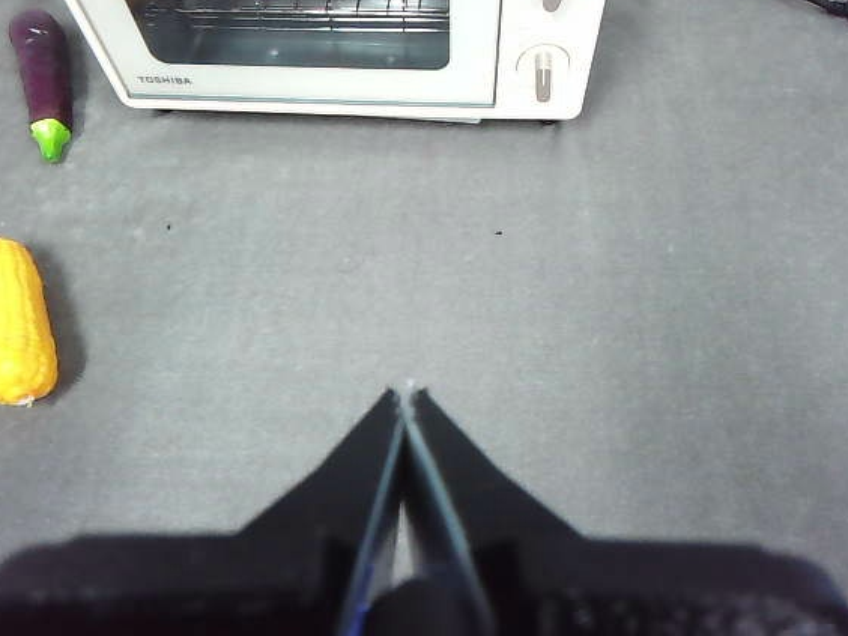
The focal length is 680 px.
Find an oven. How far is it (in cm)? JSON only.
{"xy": [489, 6], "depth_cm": 43.9}
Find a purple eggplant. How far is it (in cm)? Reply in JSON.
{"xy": [42, 66], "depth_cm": 56.8}
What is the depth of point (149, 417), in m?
0.433
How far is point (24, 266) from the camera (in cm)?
46.6
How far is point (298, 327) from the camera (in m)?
0.464
